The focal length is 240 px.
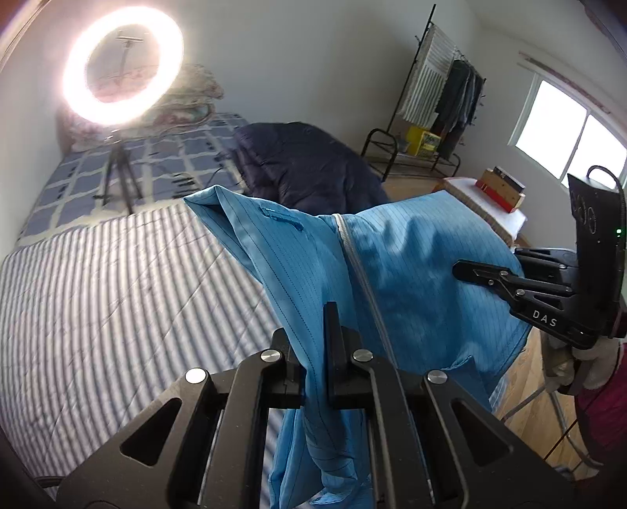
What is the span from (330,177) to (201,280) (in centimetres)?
28.8

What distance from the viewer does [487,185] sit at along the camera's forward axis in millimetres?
1613

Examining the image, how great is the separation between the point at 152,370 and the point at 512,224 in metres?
2.02

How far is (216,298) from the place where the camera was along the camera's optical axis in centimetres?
35.0

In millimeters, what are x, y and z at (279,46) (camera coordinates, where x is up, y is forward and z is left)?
(1284, 1114, 217)

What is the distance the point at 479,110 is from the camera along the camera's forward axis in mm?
2164

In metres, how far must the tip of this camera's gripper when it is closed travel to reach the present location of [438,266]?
0.13

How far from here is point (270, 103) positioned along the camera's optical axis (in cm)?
139.9

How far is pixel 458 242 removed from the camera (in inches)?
7.49

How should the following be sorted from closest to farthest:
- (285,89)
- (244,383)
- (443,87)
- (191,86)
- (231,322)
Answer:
(244,383) < (231,322) < (191,86) < (285,89) < (443,87)

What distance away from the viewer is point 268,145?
0.42 m

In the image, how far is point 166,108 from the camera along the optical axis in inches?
28.54

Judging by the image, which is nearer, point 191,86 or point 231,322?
point 231,322

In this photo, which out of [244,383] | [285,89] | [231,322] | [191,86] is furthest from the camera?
[285,89]

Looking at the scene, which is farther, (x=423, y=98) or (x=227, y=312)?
(x=423, y=98)

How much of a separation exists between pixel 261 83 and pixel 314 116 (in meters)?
0.52

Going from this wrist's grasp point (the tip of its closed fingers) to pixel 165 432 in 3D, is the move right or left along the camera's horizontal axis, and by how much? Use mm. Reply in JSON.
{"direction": "left", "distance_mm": 42}

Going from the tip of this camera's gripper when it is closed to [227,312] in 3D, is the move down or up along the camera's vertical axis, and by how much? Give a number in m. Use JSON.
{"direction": "down", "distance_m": 0.059}

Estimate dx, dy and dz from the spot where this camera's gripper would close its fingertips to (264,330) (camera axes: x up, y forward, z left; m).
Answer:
(-0.083, 0.204, 0.073)

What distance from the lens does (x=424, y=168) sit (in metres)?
2.70

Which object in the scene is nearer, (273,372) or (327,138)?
(273,372)

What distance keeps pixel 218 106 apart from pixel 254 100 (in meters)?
0.25

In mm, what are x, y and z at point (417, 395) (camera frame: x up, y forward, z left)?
(-46, 61, -32)

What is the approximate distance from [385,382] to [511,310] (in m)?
0.16

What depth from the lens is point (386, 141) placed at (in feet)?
6.22

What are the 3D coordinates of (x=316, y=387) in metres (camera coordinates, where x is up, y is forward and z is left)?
(-0.048, 0.075, -0.001)

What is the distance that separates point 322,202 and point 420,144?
2038 mm
